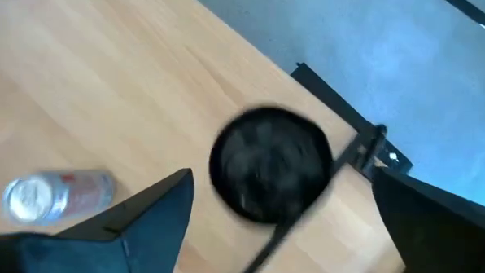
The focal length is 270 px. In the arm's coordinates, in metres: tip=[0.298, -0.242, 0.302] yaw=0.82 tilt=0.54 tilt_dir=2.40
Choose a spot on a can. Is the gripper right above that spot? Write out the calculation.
Can: pixel (50, 195)
Spot straight below the gripper: (268, 186)
Gap right in the picture ≈ -0.234 m
Gap up in the picture ≈ -0.013 m
Picture right, in the arm's axes = (cos(yaw), sin(yaw)) = (cos(0.82), sin(0.82)) = (0.682, 0.731)
Picture up, in the arm's axes = (-sin(yaw), cos(yaw)) = (-0.731, 0.682)
Move = gap right · picture right + gap up · picture up = -0.234 · (0.682, 0.731) + (-0.013) · (-0.731, 0.682) = (-0.150, -0.180) m
Target = tip + move = (0.298, -0.242) + (-0.150, -0.180) = (0.148, -0.422) m
Distance to move = √((-0.150)² + (-0.180)²) = 0.234 m
Lined up (within 0.02 m)? 0.234 ≥ 0.02, so no
